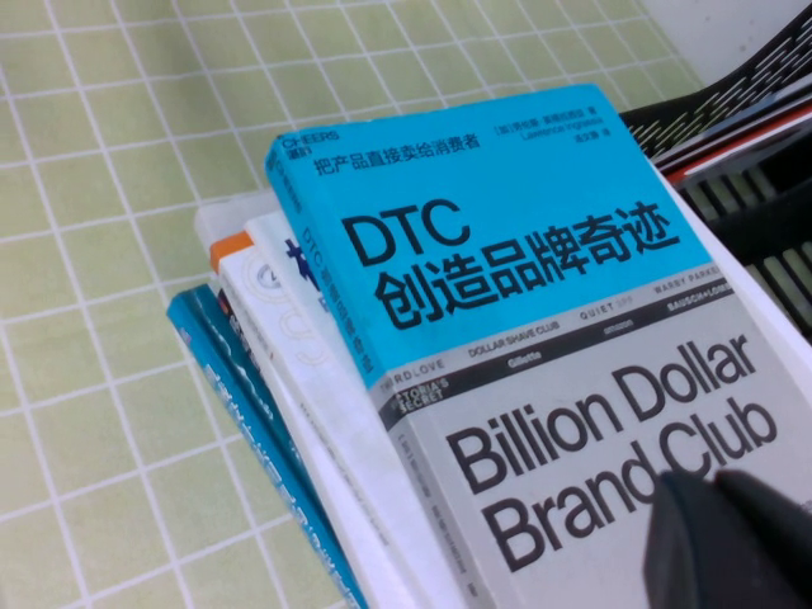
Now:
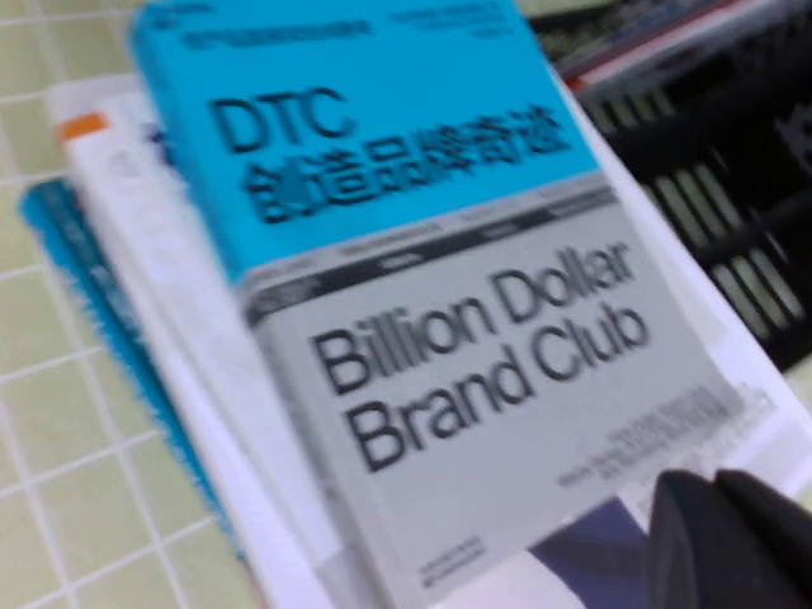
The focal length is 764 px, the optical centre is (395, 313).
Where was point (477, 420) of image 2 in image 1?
[612, 519]
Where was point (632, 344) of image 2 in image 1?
[762, 440]
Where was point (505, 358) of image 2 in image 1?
[634, 455]
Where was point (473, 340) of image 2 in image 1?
[602, 438]
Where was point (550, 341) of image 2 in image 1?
[678, 438]
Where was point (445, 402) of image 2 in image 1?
[580, 500]
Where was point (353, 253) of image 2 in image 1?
[480, 353]
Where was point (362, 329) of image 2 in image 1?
[494, 427]
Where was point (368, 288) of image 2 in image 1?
[496, 387]
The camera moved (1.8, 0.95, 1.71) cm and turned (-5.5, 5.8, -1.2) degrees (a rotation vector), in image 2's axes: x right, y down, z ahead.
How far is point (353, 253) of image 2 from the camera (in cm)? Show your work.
Match in image 1: (480, 353)
Lens distortion: small
With the camera's turn undone = (480, 353) rotated by (5.5, -5.8, 1.2) degrees = (402, 280)
Parallax in x = 402 - 353 = 49 px
Pixels from centre = 402 - 395 = 7 px
Depth = (focal length × move right - pixels from centre × move ahead) / parallax = (764 × 1.8 - 7 × 1.71) / 49 = (1375.2 - 11.97) / 49 = 1363.23 / 49 = 27.8 cm
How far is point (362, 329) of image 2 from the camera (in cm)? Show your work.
Match in image 1: (494, 427)
Lens distortion: small
With the camera's turn undone = (494, 427) rotated by (5.5, -5.8, 1.2) degrees = (414, 353)
Parallax in x = 414 - 362 = 52 px
Pixels from centre = 414 - 395 = 19 px
Depth = (focal length × move right - pixels from centre × move ahead) / parallax = (764 × 1.8 - 19 × 1.71) / 52 = (1375.2 - 32.49) / 52 = 1342.71 / 52 = 25.8 cm
